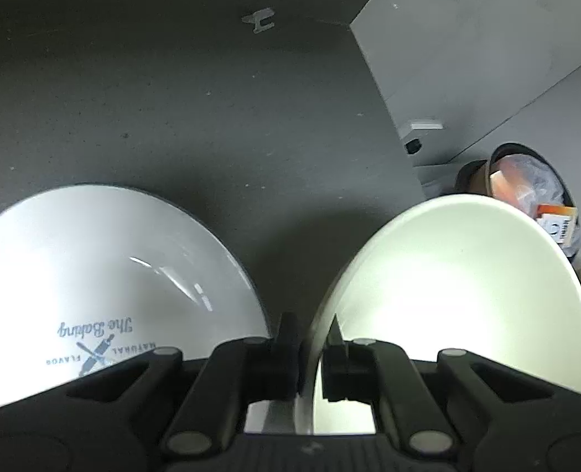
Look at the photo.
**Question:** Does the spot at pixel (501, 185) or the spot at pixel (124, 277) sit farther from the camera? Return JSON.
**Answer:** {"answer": "spot at pixel (501, 185)"}

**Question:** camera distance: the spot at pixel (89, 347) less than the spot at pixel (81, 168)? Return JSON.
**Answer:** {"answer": true}

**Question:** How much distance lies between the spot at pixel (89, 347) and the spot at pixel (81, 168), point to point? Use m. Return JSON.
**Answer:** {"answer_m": 0.104}

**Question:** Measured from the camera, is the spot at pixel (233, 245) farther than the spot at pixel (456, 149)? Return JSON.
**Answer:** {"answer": false}

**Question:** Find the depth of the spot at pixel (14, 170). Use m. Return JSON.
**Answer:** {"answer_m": 0.203}

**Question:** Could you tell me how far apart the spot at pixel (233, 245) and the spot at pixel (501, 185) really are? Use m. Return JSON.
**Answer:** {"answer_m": 0.489}

